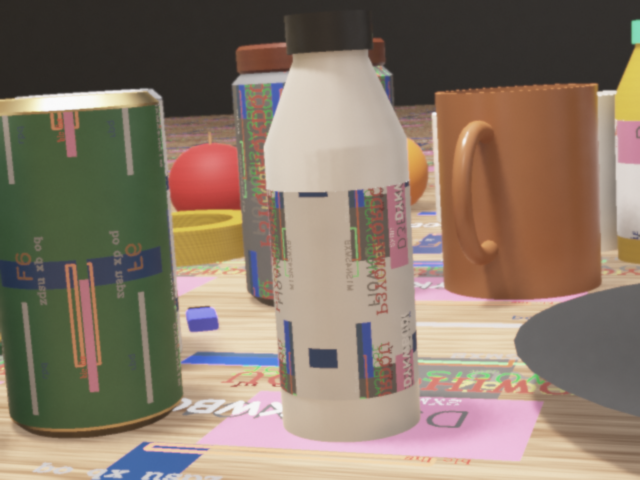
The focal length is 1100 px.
Can the hand, opened 3.3 in, get around the bottle at 341,239? Yes.
So how long's the bottle at 341,239? 5.7 in.
Planning a pinch grasp on the mug at 520,191: how wide is it? 3.3 in.
Distance, the mug at 520,191 to the can at 86,265? 10.4 in.
Report the point-to-point distance between the bottle at 341,239 and the plug at 202,319. 7.9 in.
